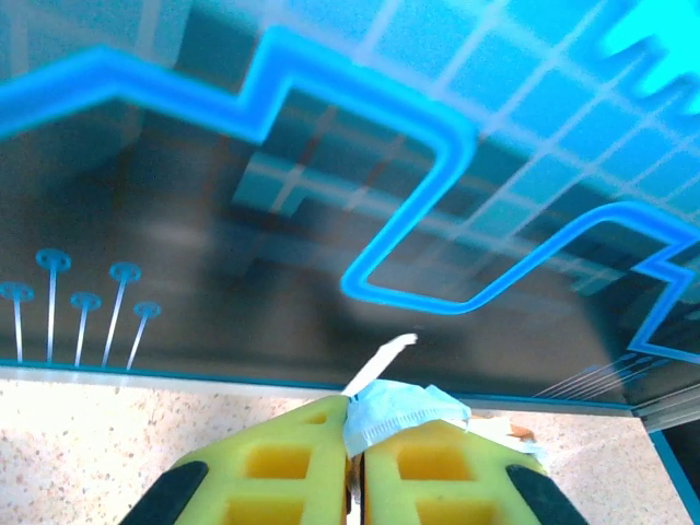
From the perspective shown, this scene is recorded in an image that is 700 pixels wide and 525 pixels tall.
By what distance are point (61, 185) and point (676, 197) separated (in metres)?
0.351

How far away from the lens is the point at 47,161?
0.612 ft

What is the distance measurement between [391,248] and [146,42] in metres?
0.171

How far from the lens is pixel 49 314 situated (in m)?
0.279

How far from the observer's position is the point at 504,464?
0.062 m

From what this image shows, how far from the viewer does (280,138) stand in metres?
0.194

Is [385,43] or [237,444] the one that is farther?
[385,43]

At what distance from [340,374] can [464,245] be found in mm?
212

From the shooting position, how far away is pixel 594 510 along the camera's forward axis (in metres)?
0.506

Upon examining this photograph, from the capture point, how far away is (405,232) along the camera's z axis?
0.853 ft

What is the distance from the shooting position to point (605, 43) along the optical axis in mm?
177

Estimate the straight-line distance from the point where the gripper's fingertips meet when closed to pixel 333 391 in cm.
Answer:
35.7

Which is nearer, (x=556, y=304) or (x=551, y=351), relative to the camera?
(x=556, y=304)

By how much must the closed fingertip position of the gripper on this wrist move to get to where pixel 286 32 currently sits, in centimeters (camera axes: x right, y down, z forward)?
(-2.5, -11.9, 6.4)

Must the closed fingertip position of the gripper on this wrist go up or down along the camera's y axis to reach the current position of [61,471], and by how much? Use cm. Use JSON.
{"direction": "down", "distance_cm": 10.7}

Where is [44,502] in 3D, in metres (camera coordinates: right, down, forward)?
(-0.196, 0.154, 0.271)

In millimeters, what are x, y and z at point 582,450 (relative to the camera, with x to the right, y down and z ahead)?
(308, 249, 557)

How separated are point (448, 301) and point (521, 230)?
0.288 feet

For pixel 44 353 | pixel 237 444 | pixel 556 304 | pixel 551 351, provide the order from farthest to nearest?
pixel 551 351, pixel 556 304, pixel 44 353, pixel 237 444

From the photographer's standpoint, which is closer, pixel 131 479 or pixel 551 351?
pixel 131 479

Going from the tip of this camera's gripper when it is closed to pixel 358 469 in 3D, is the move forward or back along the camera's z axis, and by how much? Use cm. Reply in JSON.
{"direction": "back", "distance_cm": 2.0}

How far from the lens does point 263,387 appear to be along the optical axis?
395 millimetres

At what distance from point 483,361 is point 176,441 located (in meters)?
0.306

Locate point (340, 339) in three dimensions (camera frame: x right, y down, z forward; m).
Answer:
(-0.008, 0.067, 0.365)

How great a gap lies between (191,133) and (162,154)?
0.061 feet

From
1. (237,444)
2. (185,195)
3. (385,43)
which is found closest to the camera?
(237,444)

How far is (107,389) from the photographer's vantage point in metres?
0.325
